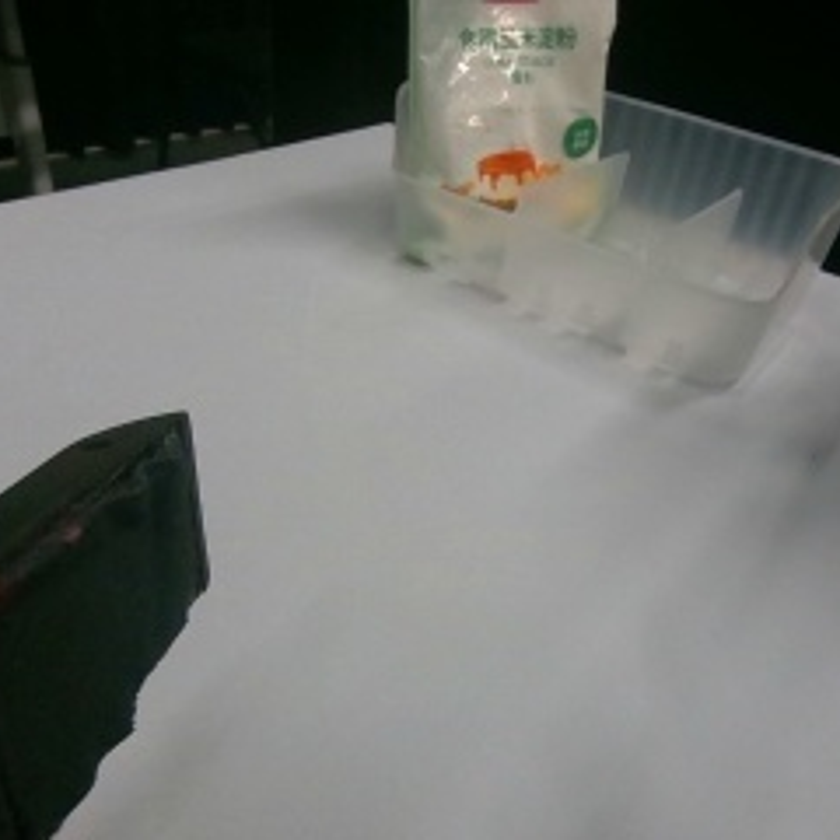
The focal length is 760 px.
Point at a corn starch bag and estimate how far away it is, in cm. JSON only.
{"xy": [509, 57], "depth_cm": 40.7}
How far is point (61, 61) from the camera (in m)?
2.06
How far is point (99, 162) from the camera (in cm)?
220.7
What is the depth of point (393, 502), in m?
0.28
